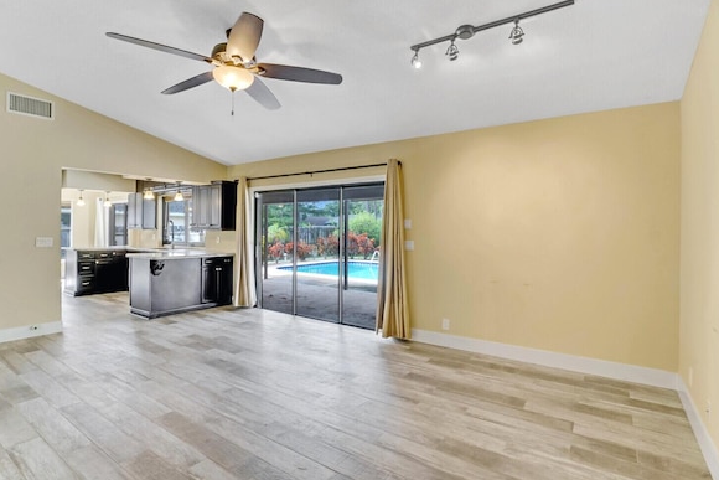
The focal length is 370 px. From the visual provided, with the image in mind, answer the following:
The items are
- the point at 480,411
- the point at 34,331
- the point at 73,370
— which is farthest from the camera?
the point at 34,331

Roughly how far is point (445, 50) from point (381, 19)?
2.11ft

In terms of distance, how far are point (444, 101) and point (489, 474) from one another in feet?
10.9

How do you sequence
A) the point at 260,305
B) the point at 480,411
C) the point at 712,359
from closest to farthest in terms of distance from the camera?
the point at 712,359
the point at 480,411
the point at 260,305

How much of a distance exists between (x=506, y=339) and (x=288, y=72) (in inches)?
139

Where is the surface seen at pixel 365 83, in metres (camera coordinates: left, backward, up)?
(-0.06, -3.82, 1.62)

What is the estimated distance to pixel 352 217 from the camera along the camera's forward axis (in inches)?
229

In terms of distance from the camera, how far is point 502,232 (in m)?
4.22

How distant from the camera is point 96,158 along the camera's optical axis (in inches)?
218

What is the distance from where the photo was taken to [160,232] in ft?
29.4

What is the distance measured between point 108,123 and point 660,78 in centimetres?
687

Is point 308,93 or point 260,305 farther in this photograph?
point 260,305

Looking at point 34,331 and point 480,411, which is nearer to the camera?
point 480,411

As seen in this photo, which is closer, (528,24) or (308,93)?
(528,24)

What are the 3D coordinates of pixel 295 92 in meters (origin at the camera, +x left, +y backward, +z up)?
(0.73, -4.25, 1.69)

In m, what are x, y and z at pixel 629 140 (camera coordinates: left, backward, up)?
(-2.58, -3.52, 0.95)

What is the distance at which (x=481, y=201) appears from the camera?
14.3ft

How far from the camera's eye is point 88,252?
7847mm

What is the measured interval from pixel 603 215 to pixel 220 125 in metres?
5.04

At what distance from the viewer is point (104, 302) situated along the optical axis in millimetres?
7294

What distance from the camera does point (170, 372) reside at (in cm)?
374

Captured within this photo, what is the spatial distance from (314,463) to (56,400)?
7.72 feet

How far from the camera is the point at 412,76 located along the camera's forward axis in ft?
11.7
